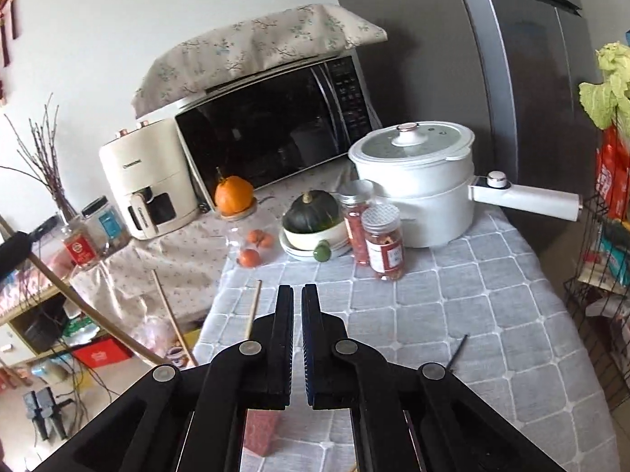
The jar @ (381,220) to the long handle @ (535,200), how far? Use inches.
10.2 inches
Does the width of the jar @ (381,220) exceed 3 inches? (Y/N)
N
